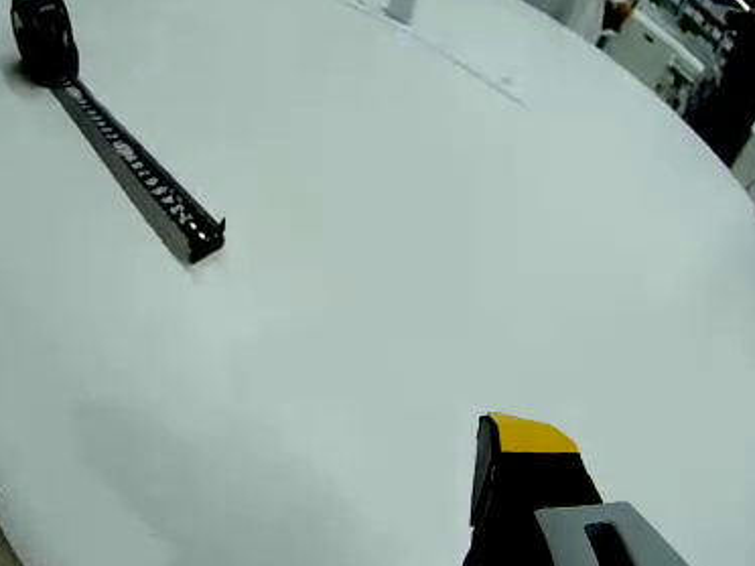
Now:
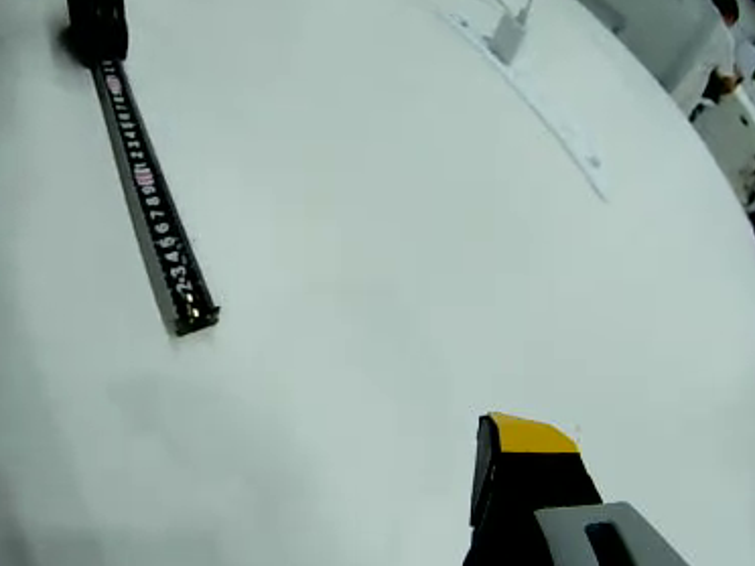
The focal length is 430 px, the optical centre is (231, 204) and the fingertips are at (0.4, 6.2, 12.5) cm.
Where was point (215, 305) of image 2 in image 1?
[218, 224]
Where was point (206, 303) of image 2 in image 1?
[210, 224]
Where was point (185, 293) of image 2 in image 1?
[188, 223]
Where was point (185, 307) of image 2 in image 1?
[192, 233]
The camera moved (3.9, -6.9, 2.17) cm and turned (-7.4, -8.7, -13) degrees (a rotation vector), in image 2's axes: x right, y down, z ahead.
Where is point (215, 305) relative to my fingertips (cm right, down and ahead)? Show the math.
Same point in image 1: (218, 224)
Lens distortion: small
Without the rotation = (218, 224) rotated by (7.4, 8.7, 13) degrees = (285, 173)
Shift in y = 173 - 305 = -132 px
Pixels from centre = 173 - 204 = -31 px
Depth = (focal length · move down - pixels from centre · move ahead) / shift = (430 · (-6.9) - (-31) · 2.17) / (-132) = (-2967 - (-67.27)) / (-132) = -2899.73 / (-132) = 22.0 cm
Right of the camera ≈ -0.9 cm
Down from the camera ≈ 5.3 cm
From the fingertips = (right, down, depth) - fingertips = (-0.9, 5.3, 22.0) - (0.4, 6.2, 12.5) = (-1.3, -0.9, 9.5) cm
Between the fingers? no
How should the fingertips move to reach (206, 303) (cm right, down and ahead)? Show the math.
Same point in image 1: (210, 224)
Lens distortion: small
Without the rotation = (210, 224) rotated by (7.4, 8.7, 13) degrees = (277, 171)
Shift in y = 171 - 303 = -132 px
Pixels from centre = 171 - 204 = -33 px
Depth = (focal length · move down - pixels from centre · move ahead) / shift = (430 · (-6.9) - (-33) · 2.17) / (-132) = (-2967 - (-71.61)) / (-132) = -2895.39 / (-132) = 21.9 cm
Right of the camera = (x - centre x) · depth / focal length = (206 - 231) · 21.9 / 430 = -1.3 cm
Down from the camera = (y - centre y) · depth / focal length = (303 - 204) · 21.9 / 430 = 5.0 cm
From the fingertips = (right, down, depth) - fingertips = (-1.3, 5.0, 21.9) - (0.4, 6.2, 12.5) = (-1.7, -1.2, 9.4) cm
Between the fingers? no
